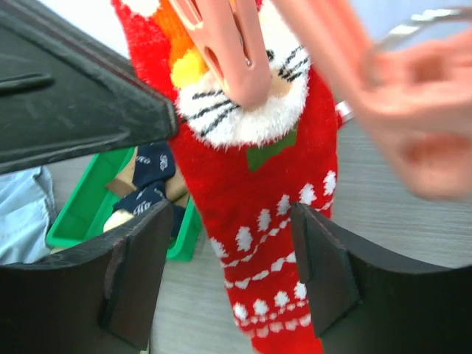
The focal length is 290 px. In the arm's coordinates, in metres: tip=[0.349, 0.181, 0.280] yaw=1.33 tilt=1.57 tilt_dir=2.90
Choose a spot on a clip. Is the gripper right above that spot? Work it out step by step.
Clip: at (225, 32)
Where the gripper would land: (231, 211)
Offset right in the image ~ 0.024 m (measured in the arm's xy plane; from this camera angle, the point appears left of the landing spot)
Offset up in the image ~ 0.001 m
Image right, in the arm's axes = (cos(yaw), sin(yaw)) = (cos(1.33), sin(1.33)) = (0.238, 0.971)
Image up, in the arm's axes = (-sin(yaw), cos(yaw)) = (-0.971, 0.238)
Move = offset right * image right + offset up * image up = 0.024 * (0.238, 0.971) + 0.001 * (-0.971, 0.238) = (0.005, 0.024) m
Target = tip + move = (0.349, 0.181) + (0.005, 0.024) = (0.354, 0.205) m
Length of the move = sqrt(0.005**2 + 0.024**2) = 0.025 m
Lined up (within 0.02 m)? 0.025 >= 0.02, so no
